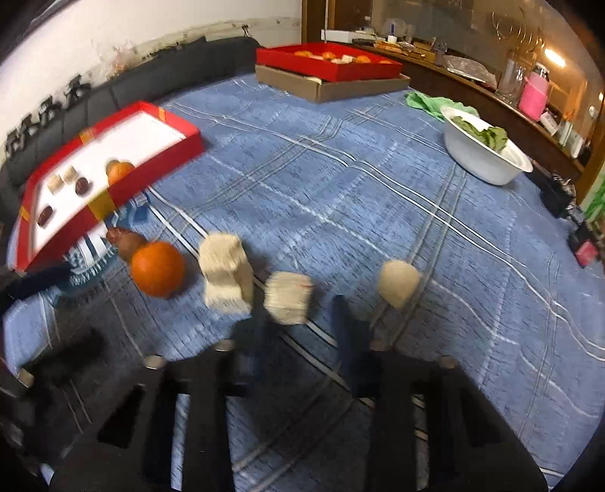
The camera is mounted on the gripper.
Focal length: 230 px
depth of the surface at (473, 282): 135 mm.
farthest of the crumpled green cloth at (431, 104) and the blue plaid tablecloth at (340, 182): The crumpled green cloth.
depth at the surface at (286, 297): 111 mm.
